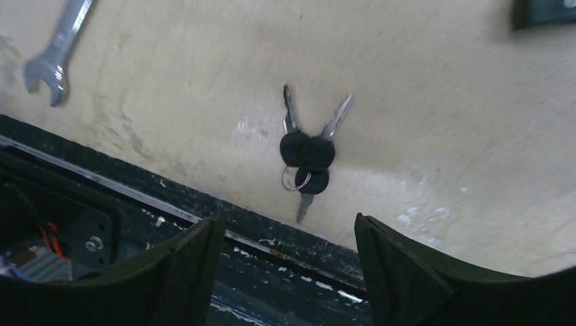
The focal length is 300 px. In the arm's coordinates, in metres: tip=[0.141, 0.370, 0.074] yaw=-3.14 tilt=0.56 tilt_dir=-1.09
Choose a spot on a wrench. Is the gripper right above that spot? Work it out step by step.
Wrench: pixel (45, 68)
Where the gripper would land: (311, 182)
Gap right in the image: about -0.205 m
Gap up in the image: about 0.072 m
Image right, in the arm's axes = (cos(yaw), sin(yaw)) = (cos(-3.14), sin(-3.14)) = (-1.000, -0.002)
Image up, in the arm's axes = (-sin(yaw), cos(yaw)) = (0.002, -1.000)
Move = gap right * image right + gap up * image up = -0.205 * (-1.000, -0.002) + 0.072 * (0.002, -1.000) = (0.205, -0.072) m
Goal = tip + move = (0.141, 0.370) + (0.205, -0.072) = (0.346, 0.298) m
Length of the move = sqrt(0.205^2 + (-0.072)^2) = 0.217 m
Lined up (within 0.02 m)? 0.217 >= 0.02, so no
